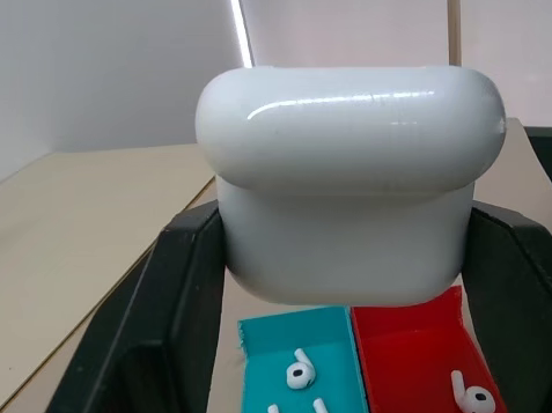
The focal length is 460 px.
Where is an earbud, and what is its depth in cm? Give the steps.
Pixel: (475, 400)
Endpoints: (451, 384), (492, 412)
Apparent span = √((492 − 451)² + (412 − 384)²) = 50 px
Physical span ≈ 2.4 cm
Distance from the camera = focal length × physical span ÷ apparent span = 460 × 2.4 ÷ 50 = 22.1 cm
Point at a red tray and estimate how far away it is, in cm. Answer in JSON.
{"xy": [410, 346], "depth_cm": 28.1}
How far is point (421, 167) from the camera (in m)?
0.072
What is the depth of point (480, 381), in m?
0.250
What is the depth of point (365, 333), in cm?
29.1
